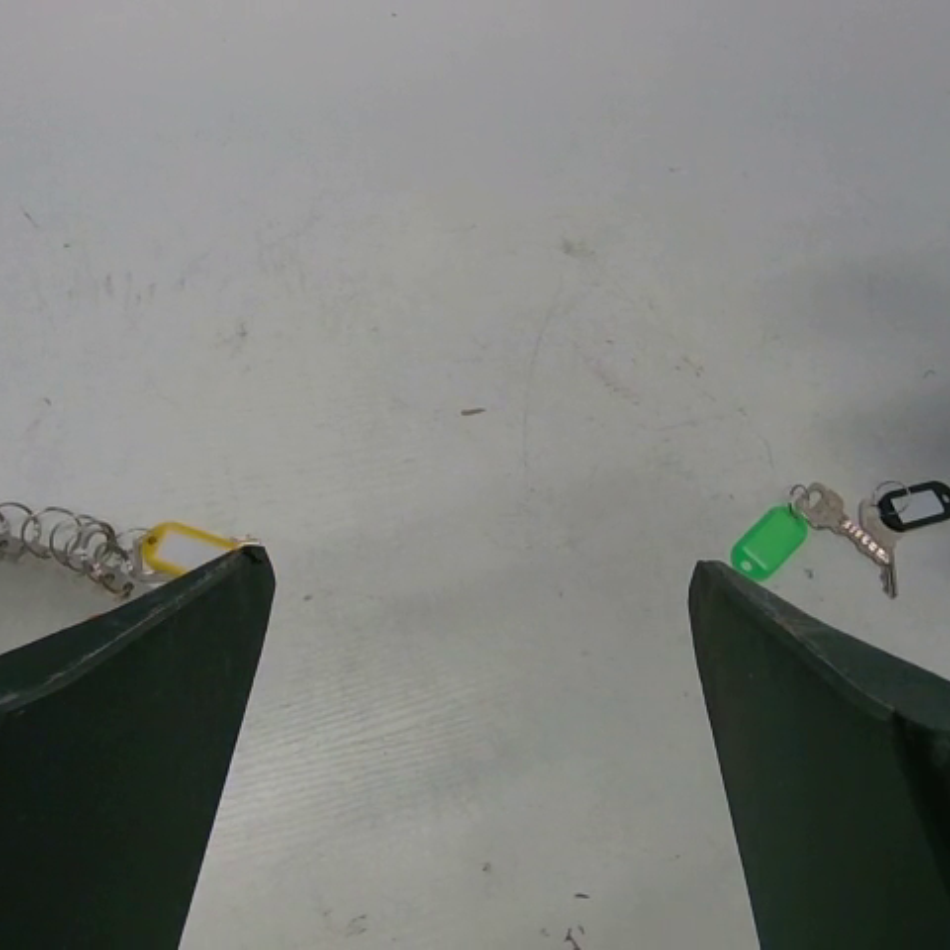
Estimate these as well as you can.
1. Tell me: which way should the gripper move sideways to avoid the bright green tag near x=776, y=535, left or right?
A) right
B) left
B
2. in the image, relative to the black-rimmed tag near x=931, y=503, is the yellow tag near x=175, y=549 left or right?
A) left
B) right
A
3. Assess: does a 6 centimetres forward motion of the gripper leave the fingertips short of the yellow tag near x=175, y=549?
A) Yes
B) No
A
